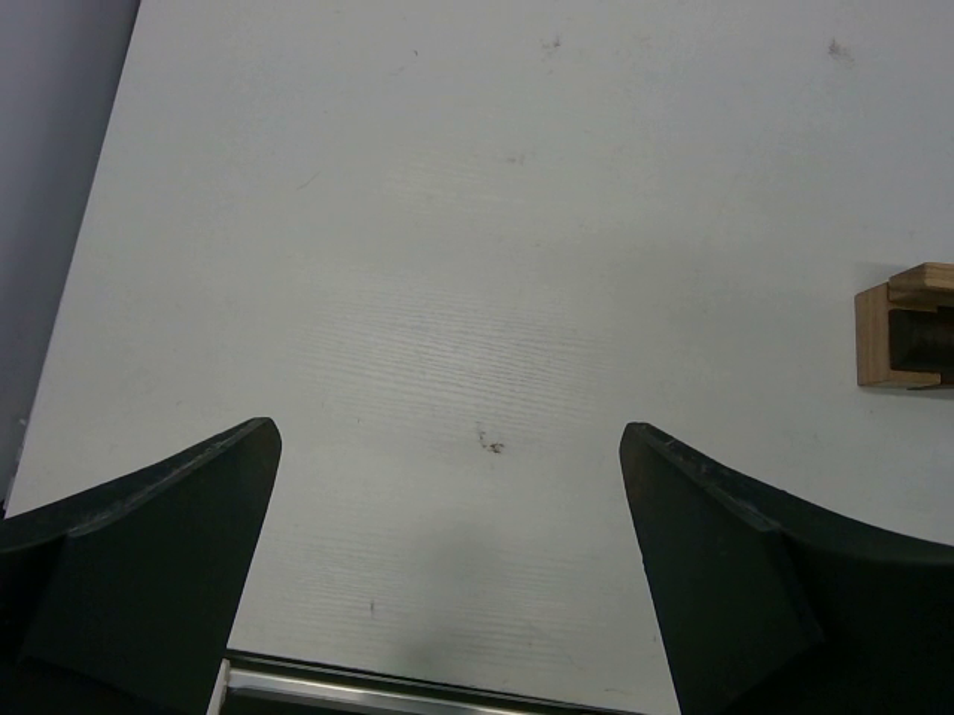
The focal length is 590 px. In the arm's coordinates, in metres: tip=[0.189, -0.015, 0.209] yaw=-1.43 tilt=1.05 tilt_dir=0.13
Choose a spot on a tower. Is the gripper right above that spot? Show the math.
Tower: at (905, 328)
Where the gripper would land: (459, 451)
Error right in the picture: about 0.248 m
Error up in the picture: about 0.066 m
Picture right, in the arm's axes = (cos(yaw), sin(yaw)) = (cos(-1.43), sin(-1.43)) = (0.140, -0.990)
Picture up, in the arm's axes = (-sin(yaw), cos(yaw)) = (0.990, 0.140)
Move = error right * picture right + error up * picture up = 0.248 * (0.140, -0.990) + 0.066 * (0.990, 0.140) = (0.100, -0.236) m
Target = tip + move = (0.189, -0.015) + (0.100, -0.236) = (0.289, -0.251) m
Length of the move = sqrt(0.100^2 + (-0.236)^2) = 0.256 m
Lined up (within 0.02 m)? 0.256 >= 0.02, so no
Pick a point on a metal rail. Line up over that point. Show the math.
Metal rail: at (434, 690)
Where the gripper would land: (459, 451)
Error right in the picture: about -0.014 m
Error up in the picture: about -0.136 m
Picture right, in the arm's axes = (cos(yaw), sin(yaw)) = (cos(-1.43), sin(-1.43)) = (0.140, -0.990)
Picture up, in the arm's axes = (-sin(yaw), cos(yaw)) = (0.990, 0.140)
Move = error right * picture right + error up * picture up = -0.014 * (0.140, -0.990) + (-0.136) * (0.990, 0.140) = (-0.137, -0.005) m
Target = tip + move = (0.189, -0.015) + (-0.137, -0.005) = (0.052, -0.020) m
Length of the move = sqrt((-0.137)^2 + (-0.005)^2) = 0.137 m
Already lined up (within 0.02 m)? 0.137 >= 0.02, so no
